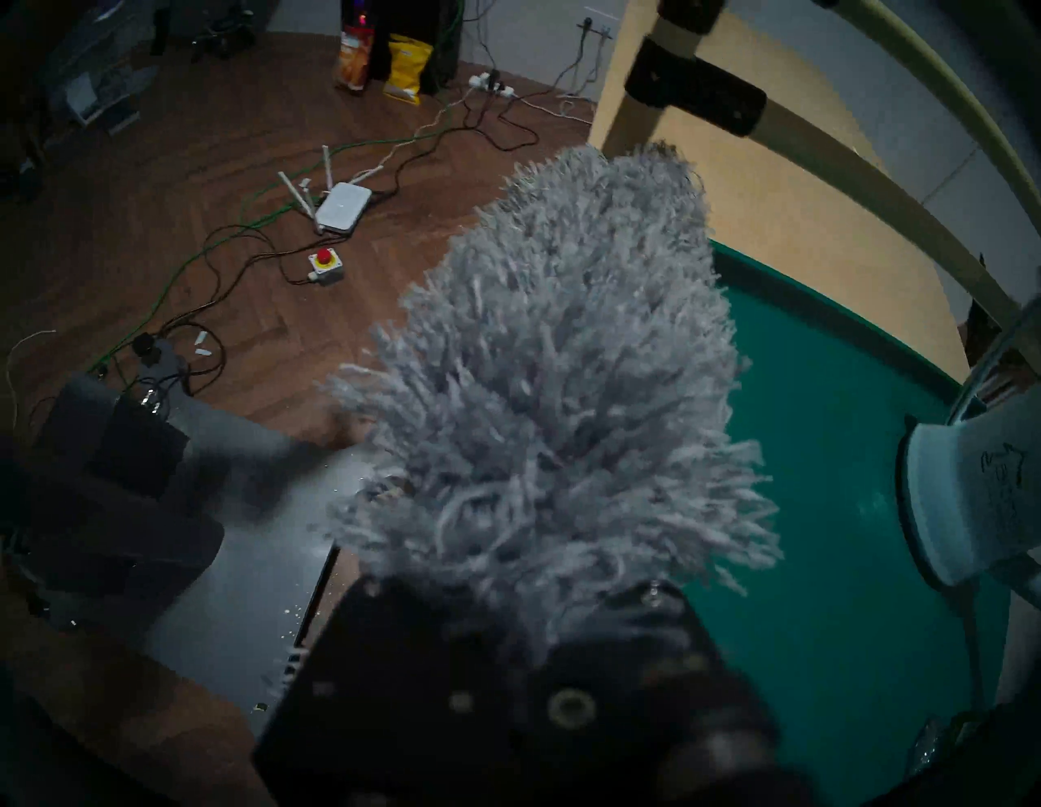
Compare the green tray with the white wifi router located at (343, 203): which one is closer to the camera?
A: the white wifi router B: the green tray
B
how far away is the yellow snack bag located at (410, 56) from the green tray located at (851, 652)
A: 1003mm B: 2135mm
B
